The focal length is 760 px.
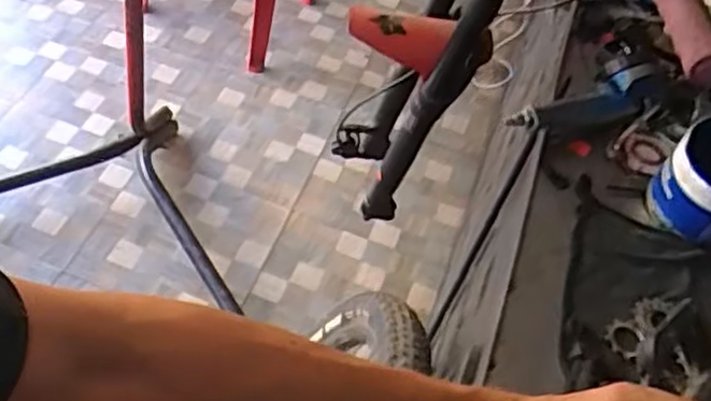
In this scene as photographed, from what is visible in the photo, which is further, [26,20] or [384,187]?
[26,20]

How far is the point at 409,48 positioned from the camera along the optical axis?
107.3 centimetres

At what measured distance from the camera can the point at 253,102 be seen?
1.985 metres

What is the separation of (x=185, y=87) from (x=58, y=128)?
369mm

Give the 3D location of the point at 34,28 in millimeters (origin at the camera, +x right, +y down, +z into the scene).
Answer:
(-890, -481, 1998)

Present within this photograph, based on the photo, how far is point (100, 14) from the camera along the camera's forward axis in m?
2.068

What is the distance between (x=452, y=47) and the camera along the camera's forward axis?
0.993 metres

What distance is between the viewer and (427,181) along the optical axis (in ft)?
6.348

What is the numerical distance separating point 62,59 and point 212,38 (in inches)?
16.55

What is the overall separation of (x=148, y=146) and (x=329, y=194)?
1.461 feet

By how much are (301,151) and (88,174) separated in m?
0.541

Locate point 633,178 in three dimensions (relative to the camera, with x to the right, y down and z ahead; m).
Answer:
(0.287, -0.023, 0.844)

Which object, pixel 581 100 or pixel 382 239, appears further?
pixel 382 239

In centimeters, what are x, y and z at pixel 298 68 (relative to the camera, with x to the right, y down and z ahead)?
(-16.0, -36.7, 208.6)

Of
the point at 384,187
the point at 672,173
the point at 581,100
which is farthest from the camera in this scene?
the point at 384,187

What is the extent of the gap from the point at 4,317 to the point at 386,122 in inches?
41.18

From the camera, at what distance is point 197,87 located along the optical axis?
1.997 metres

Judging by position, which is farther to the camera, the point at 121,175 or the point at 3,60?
the point at 3,60

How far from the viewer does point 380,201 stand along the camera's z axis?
49.59 inches

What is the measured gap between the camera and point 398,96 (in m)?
1.248

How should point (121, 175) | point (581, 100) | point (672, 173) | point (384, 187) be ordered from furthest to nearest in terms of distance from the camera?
1. point (121, 175)
2. point (384, 187)
3. point (581, 100)
4. point (672, 173)

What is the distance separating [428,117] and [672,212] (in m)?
0.382

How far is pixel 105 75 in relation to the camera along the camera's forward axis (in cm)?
196.5
